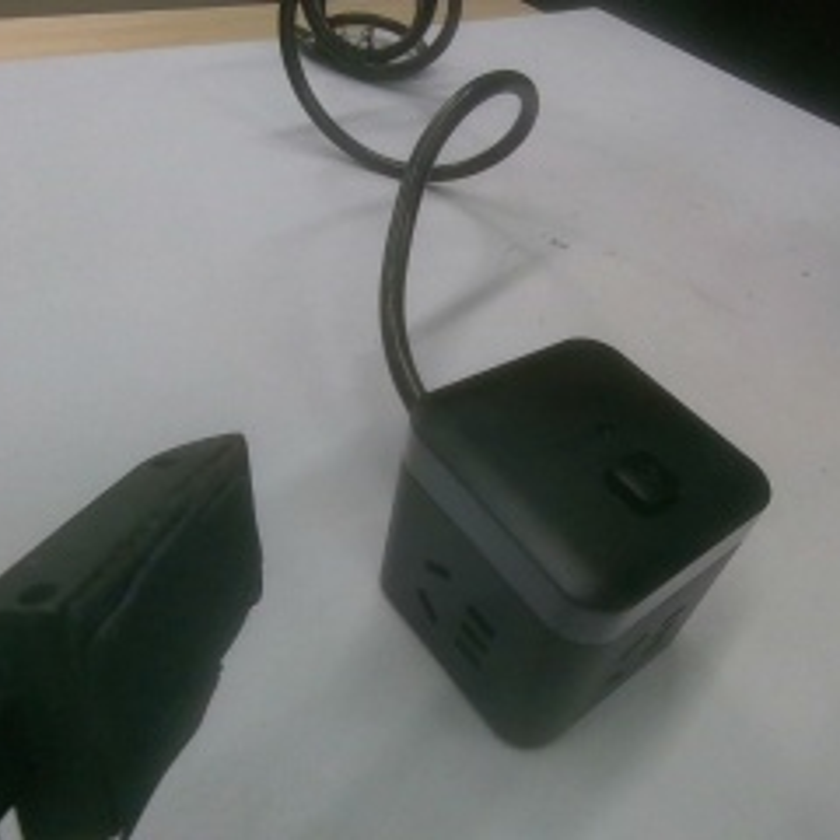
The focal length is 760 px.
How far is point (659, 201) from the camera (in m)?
0.379
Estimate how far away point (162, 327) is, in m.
0.234
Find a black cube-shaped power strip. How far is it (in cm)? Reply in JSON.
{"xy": [579, 498], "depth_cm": 14.1}
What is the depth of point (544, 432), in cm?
15.3
